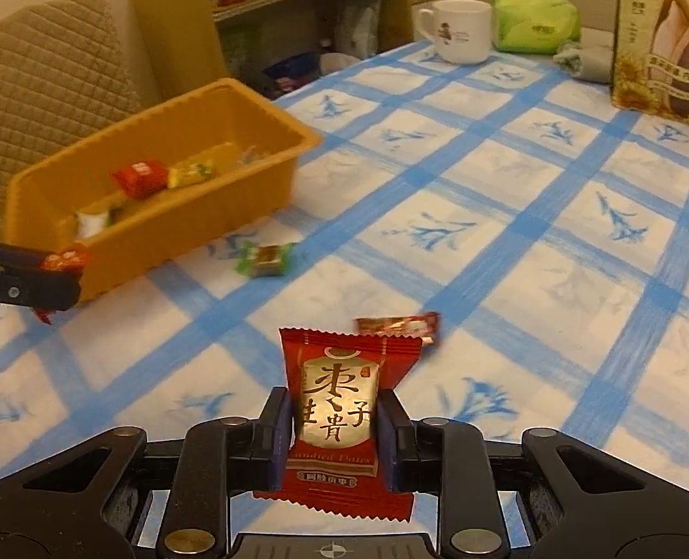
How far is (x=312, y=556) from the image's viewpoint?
0.055 meters

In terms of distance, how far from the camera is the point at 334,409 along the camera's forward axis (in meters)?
0.130

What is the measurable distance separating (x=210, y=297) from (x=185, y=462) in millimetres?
289

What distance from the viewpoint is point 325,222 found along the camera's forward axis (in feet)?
1.326

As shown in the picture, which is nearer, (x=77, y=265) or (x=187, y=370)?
(x=77, y=265)

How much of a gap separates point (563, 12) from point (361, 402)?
72.3 cm

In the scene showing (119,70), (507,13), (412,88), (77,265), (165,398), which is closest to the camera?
(77,265)

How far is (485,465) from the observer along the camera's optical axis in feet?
0.255

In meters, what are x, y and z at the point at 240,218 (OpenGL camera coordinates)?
(-0.087, 0.052, -0.404)

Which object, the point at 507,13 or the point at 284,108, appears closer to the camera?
the point at 284,108

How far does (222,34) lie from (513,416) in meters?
1.324

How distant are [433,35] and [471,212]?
14.88 inches

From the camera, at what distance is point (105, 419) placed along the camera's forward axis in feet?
0.937

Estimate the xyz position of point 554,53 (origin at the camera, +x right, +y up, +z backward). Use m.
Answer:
(0.325, 0.349, -0.648)

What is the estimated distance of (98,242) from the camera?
31.7cm

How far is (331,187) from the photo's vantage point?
440 mm

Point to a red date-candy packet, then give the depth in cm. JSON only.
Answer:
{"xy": [336, 406], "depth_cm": 13.0}

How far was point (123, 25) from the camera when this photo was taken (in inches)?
41.52
